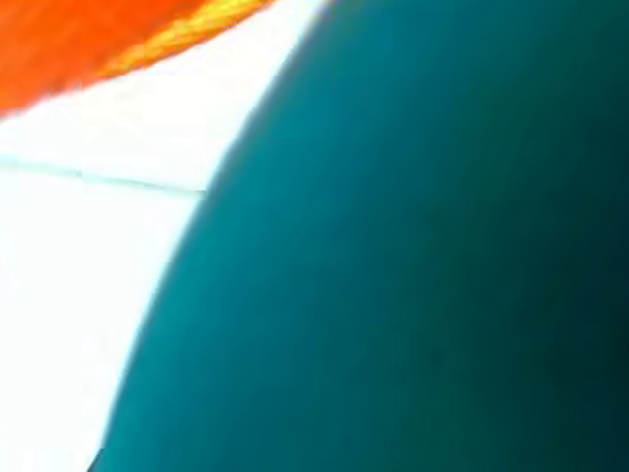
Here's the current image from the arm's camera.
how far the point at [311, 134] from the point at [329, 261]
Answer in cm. ~1 centimetre
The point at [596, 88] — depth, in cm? ~6 centimetres
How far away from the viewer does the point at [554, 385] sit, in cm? ~6 centimetres
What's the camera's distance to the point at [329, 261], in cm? ~6 centimetres
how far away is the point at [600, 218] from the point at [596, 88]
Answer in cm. ~1 centimetre
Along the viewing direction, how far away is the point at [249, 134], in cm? ~7 centimetres
